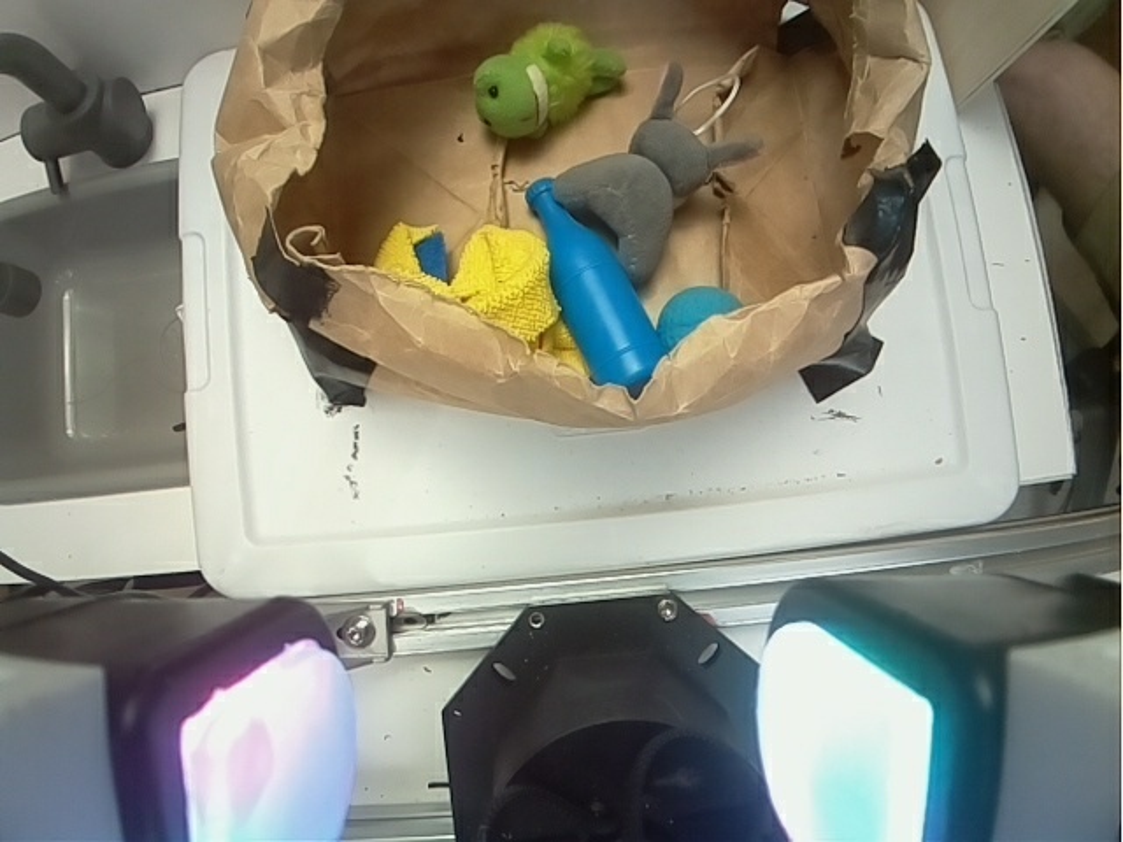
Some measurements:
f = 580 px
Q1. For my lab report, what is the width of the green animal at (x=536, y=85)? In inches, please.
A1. 1.6in

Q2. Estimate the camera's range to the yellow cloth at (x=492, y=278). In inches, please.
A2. 9.6in

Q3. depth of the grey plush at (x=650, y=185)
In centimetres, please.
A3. 24.6cm

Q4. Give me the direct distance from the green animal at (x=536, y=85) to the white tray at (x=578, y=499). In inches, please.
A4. 7.4in

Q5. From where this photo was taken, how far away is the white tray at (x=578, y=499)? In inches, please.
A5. 10.6in

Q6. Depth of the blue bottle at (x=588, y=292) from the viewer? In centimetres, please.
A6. 24.9cm

